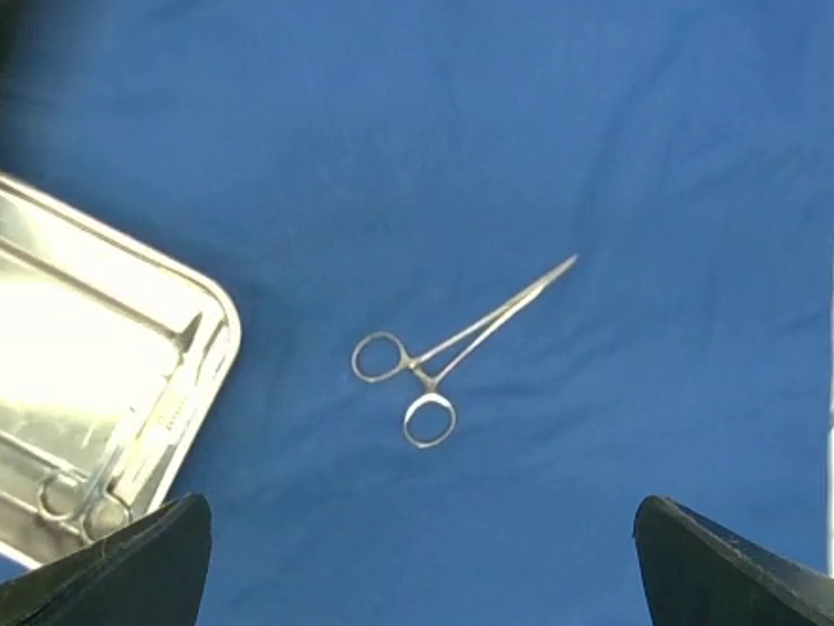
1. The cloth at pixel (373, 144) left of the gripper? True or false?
true
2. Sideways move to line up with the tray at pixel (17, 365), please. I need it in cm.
left 21.2 cm
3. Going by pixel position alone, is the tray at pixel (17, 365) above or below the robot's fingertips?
above
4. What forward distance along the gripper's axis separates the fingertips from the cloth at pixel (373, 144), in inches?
10.8 in
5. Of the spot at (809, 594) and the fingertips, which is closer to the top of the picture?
the fingertips
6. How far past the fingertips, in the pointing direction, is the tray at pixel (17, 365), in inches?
7.4 in
